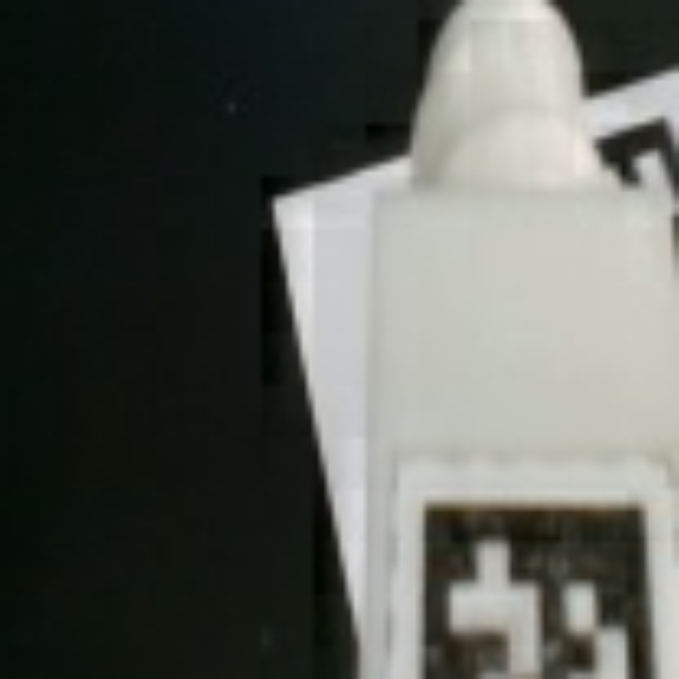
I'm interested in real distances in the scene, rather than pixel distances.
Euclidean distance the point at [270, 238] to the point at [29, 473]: 2 in.
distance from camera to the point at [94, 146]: 10 in.
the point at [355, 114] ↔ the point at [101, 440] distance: 3 in.
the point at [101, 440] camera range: 8 in.
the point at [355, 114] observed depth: 10 in.
